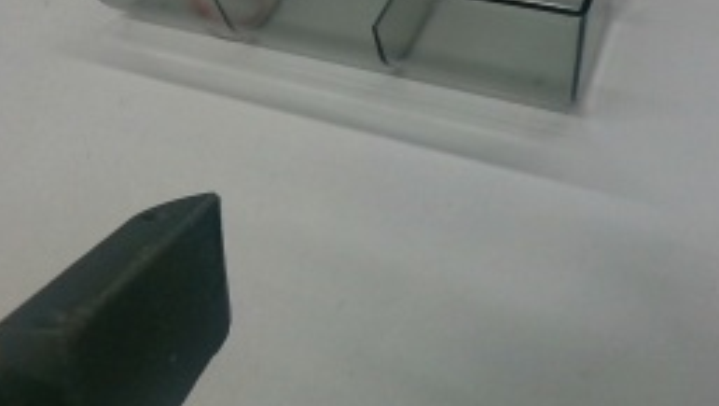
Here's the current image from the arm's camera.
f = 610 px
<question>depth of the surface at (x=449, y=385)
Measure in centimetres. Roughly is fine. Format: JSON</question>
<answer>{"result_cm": 15}</answer>
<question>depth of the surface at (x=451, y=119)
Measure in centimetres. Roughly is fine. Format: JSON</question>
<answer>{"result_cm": 19}</answer>
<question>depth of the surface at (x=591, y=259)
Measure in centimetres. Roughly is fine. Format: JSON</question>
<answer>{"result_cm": 15}</answer>
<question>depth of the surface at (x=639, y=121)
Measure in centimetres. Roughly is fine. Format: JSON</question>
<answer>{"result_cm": 17}</answer>
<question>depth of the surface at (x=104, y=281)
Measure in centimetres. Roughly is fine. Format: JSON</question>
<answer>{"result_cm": 7}</answer>
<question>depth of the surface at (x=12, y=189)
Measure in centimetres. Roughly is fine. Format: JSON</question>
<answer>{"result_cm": 21}</answer>
